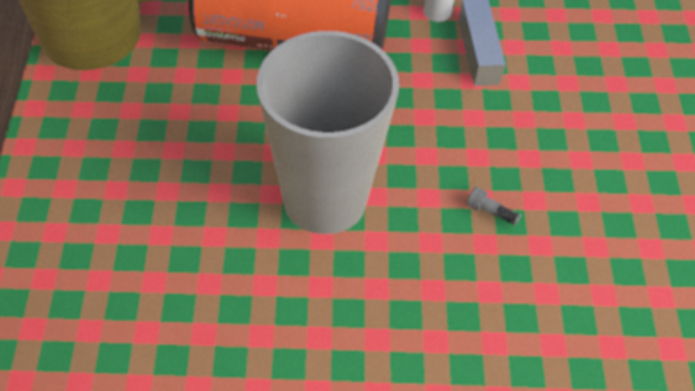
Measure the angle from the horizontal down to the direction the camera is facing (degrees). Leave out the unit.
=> 55
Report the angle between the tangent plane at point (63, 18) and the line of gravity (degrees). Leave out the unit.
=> 3
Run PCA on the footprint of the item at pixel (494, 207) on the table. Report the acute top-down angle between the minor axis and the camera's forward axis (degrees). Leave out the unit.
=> 33
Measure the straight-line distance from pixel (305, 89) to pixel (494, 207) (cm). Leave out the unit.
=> 12.8
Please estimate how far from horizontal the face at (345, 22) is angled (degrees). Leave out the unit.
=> 64
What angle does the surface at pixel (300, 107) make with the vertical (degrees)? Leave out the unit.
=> 6
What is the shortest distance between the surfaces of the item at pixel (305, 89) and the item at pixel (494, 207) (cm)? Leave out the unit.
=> 5.7
